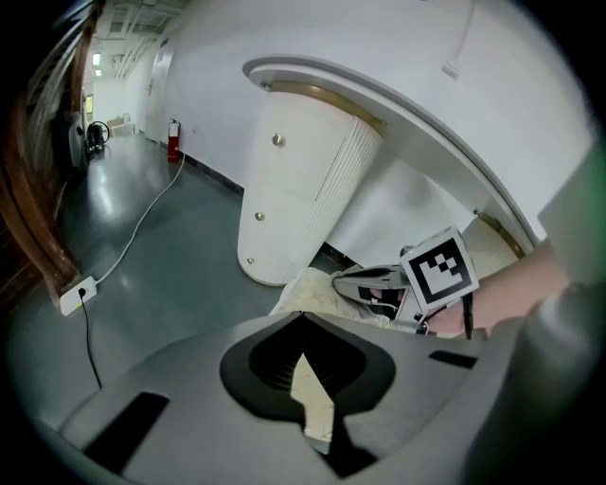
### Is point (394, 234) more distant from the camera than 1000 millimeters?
No.

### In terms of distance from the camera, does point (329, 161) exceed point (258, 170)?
No.

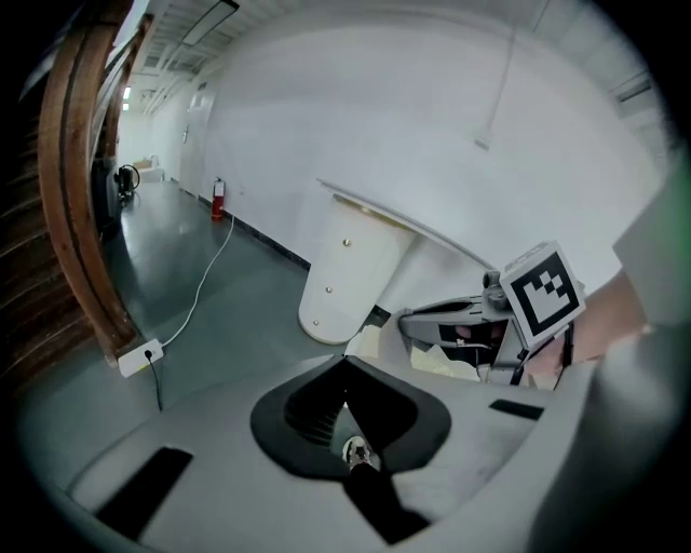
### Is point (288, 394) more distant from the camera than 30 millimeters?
Yes.

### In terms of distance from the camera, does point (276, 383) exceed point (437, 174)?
No.

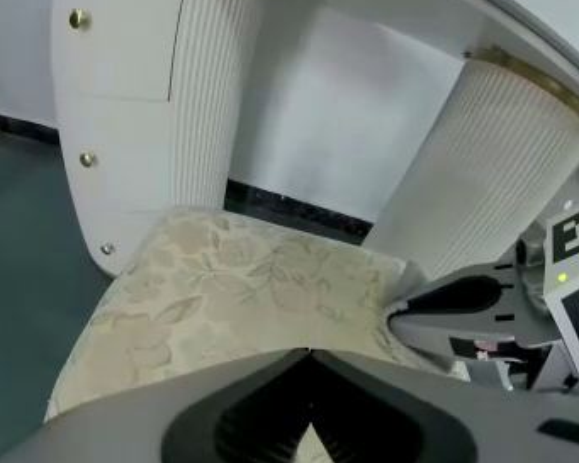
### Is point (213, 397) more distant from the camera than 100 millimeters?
No.

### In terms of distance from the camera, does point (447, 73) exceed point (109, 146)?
Yes.

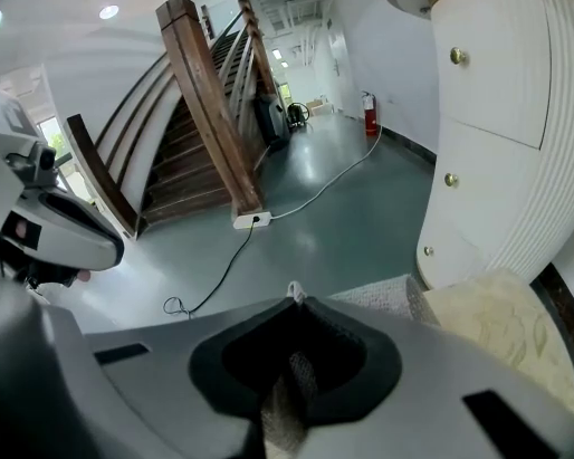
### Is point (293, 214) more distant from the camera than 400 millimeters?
Yes.

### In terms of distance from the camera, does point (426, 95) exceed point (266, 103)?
No.

